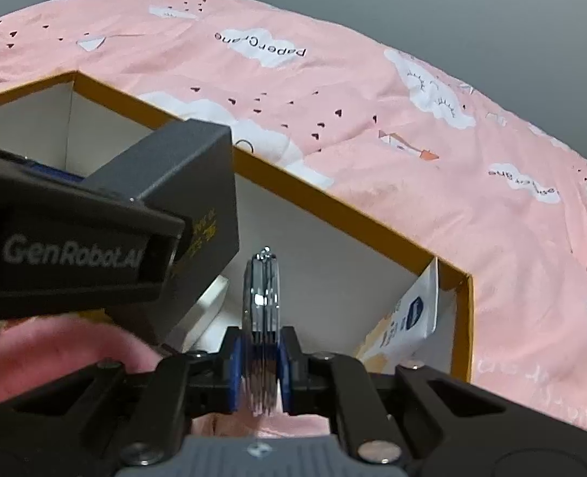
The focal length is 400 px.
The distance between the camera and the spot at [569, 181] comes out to 74.5 cm.
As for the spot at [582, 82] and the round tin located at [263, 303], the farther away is the spot at [582, 82].
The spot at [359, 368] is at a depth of 9.3 cm.
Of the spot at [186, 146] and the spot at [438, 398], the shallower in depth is the spot at [438, 398].
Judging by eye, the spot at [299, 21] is 74.8 cm from the camera.
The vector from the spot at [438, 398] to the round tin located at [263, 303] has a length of 6.8 cm.
